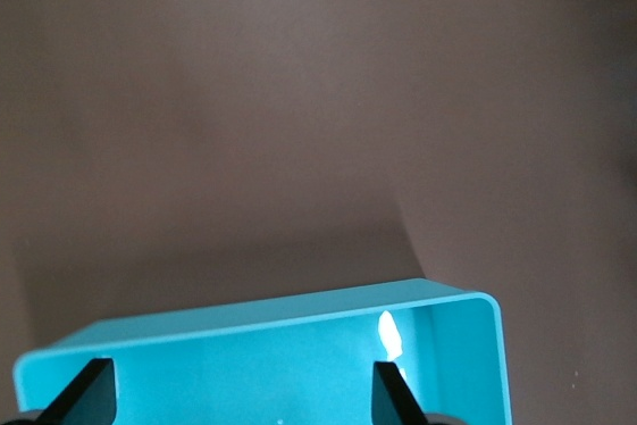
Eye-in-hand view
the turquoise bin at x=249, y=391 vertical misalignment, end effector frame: Down 5 inches.
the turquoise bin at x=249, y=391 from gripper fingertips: 10 inches.
